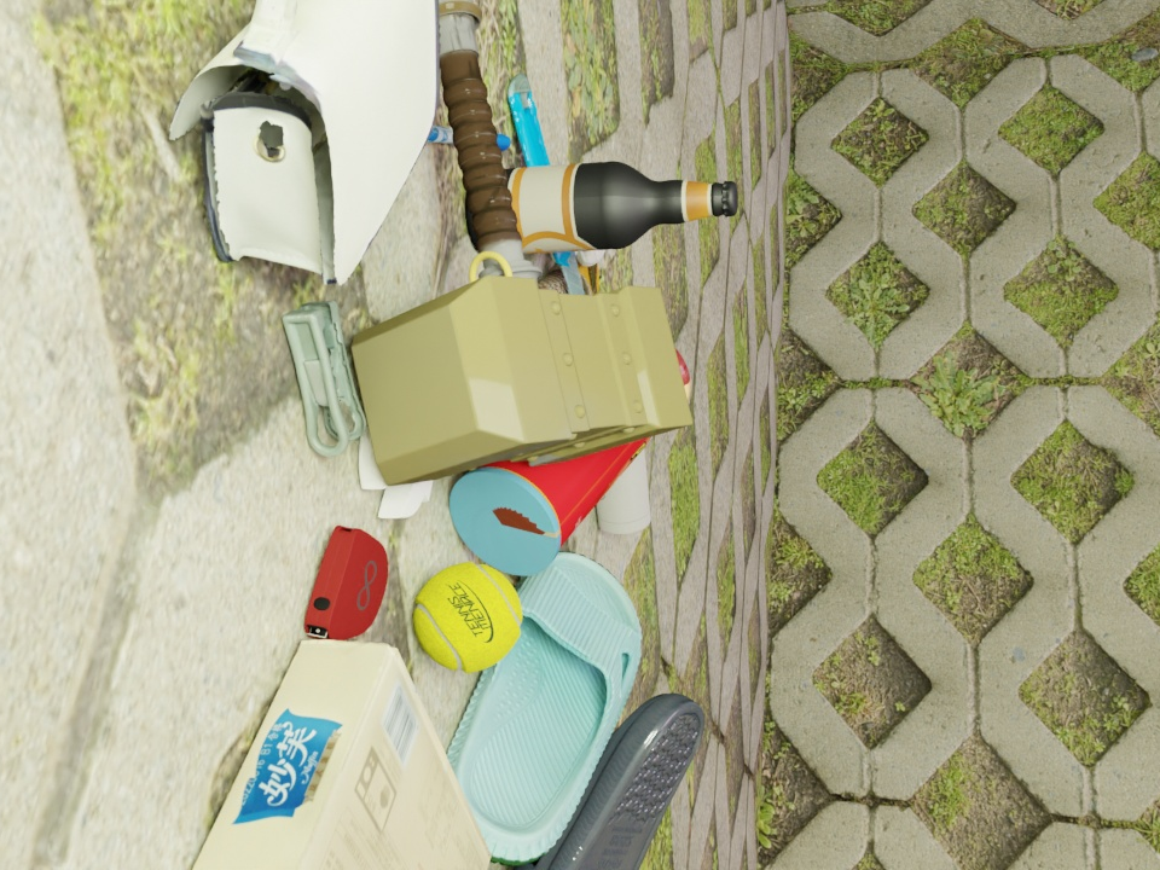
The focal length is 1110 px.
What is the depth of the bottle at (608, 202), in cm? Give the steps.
Edge pixels: (510, 208), (738, 198)
Real span across the line of sight ~ 15.6 cm
Apparent span = sqrt((738 - 510)**2 + (208 - 198)**2) = 228 px
Distance = focal length * real span / apparent span = 1110 * 15.6 / 228 = 75.9 cm
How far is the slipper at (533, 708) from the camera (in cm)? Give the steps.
Edge pixels: (614, 577), (491, 856)
Real span across the line of sight ~ 21.5 cm
Apparent span = sqrt((614 - 491)**2 + (856 - 577)**2) = 305 px
Distance = focal length * real span / apparent span = 1110 * 21.5 / 305 = 78.2 cm
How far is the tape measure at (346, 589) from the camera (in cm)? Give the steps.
Edge pixels: (362, 530), (330, 639)
Real span across the line of sight ~ 5.9 cm
Apparent span = sqrt((362 - 330)**2 + (639 - 530)**2) = 114 px
Distance = focal length * real span / apparent span = 1110 * 5.9 / 114 = 57.4 cm
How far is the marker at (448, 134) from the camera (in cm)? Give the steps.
Edge pixels: (429, 133), (511, 142)
Real span across the line of sight ~ 5.6 cm
Apparent span = sqrt((511 - 429)**2 + (142 - 133)**2) = 82 px
Distance = focal length * real span / apparent span = 1110 * 5.6 / 82 = 75.8 cm
